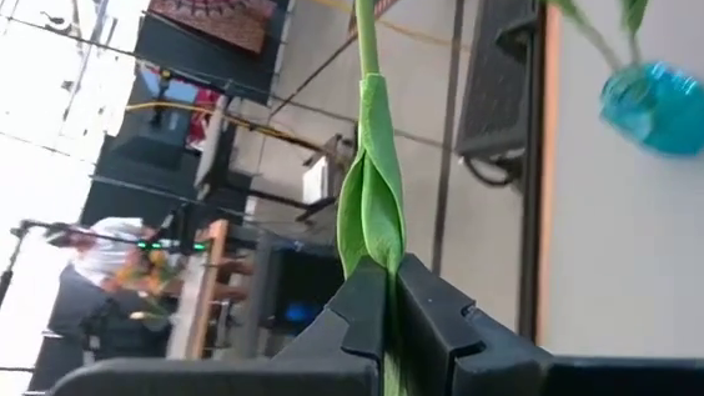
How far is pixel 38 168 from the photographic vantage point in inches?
123.33

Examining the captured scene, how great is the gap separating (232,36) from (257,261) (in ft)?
11.804

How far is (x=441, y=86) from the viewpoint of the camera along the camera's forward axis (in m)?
2.342

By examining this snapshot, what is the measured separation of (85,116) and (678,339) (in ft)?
13.244

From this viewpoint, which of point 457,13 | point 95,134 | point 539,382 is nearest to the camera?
point 539,382

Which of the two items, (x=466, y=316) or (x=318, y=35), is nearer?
(x=466, y=316)

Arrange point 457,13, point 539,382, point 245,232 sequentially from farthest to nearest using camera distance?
point 245,232 → point 457,13 → point 539,382

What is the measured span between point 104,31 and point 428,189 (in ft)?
13.597

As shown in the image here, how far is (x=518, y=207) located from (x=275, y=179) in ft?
9.327

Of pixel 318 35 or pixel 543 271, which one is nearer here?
pixel 543 271

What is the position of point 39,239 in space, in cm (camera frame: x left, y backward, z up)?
(223.2, -288.2, -29.5)

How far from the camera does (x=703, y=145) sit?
1.320 ft

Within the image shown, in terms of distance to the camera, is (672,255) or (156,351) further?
(156,351)

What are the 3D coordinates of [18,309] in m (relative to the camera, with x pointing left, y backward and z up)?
(2.359, -2.844, -0.785)

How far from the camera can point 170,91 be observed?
8.167 feet

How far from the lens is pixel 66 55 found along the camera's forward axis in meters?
3.391

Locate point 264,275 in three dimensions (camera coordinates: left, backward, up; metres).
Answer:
(0.544, -2.503, -0.480)

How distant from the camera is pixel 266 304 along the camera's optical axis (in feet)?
7.893

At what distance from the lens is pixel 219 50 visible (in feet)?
16.533

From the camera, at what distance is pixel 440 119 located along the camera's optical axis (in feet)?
7.469

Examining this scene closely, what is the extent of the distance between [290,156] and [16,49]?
225.7 centimetres

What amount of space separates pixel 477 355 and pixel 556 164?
1.855 feet

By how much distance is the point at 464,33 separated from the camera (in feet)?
7.415
